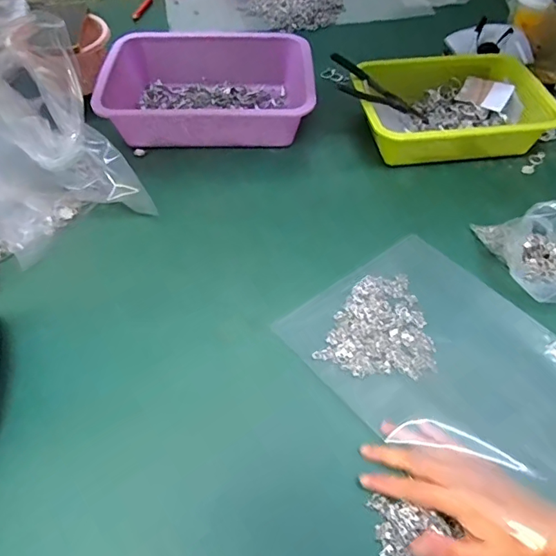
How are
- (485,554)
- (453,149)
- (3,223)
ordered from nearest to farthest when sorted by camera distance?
(485,554) → (3,223) → (453,149)

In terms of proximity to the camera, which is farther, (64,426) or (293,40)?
(293,40)

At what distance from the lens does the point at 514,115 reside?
2.290ft

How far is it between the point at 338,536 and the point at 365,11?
996 mm

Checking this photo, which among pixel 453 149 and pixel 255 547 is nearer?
pixel 255 547

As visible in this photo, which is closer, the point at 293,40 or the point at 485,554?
the point at 485,554

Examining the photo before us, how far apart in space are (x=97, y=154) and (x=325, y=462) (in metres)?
0.415

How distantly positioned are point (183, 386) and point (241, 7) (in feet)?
2.743

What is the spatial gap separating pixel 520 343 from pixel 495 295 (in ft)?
0.202

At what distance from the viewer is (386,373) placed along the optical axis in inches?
18.88

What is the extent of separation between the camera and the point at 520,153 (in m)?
0.686

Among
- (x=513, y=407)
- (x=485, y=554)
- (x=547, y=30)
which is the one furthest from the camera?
(x=547, y=30)

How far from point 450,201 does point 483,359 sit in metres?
0.237

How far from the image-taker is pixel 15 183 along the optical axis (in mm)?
603

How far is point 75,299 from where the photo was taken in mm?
526

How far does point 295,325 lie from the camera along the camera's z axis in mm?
513

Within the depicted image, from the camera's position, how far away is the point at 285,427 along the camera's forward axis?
0.442 meters

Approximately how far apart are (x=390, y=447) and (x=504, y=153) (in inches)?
18.80

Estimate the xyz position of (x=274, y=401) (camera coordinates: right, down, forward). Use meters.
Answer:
(-0.003, 0.115, 0.457)

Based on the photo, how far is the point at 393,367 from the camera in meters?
0.482

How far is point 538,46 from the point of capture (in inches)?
31.13

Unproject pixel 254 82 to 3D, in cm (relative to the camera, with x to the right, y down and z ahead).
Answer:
(-3.9, -32.8, 79.5)

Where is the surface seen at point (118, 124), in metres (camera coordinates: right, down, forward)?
(-0.222, -0.213, 0.663)
